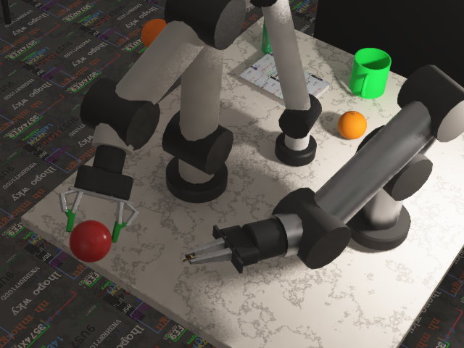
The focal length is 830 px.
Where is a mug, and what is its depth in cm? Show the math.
Position in the image: (370, 78)
Endpoints: (365, 98), (375, 48)
Apparent size = √((375 − 365)² + (98 − 48)²) = 51 px
True size ≈ 12.7 cm
Distance from the camera = focal length × true size ÷ apparent size = 830 × 12.7 ÷ 51 = 206.7 cm
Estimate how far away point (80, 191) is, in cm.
152.1
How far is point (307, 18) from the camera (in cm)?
375.2
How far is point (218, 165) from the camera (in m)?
1.740
